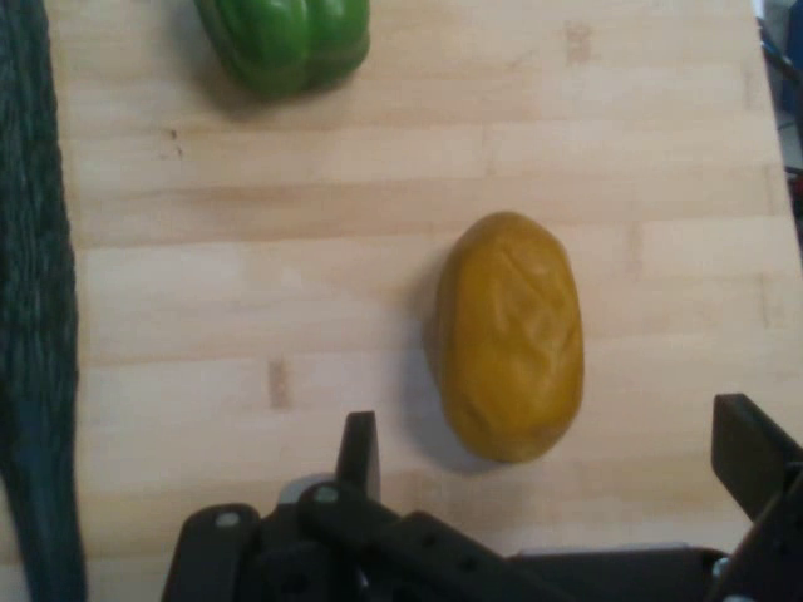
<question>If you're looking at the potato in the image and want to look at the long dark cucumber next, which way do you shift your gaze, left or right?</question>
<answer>left</answer>
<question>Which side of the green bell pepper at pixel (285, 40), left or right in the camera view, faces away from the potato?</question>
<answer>left</answer>
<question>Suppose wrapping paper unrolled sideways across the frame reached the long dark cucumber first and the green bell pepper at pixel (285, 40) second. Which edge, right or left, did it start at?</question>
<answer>left</answer>
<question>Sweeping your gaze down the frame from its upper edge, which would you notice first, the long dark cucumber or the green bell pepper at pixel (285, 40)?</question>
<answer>the green bell pepper</answer>
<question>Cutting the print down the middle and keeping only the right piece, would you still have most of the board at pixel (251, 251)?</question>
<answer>no</answer>
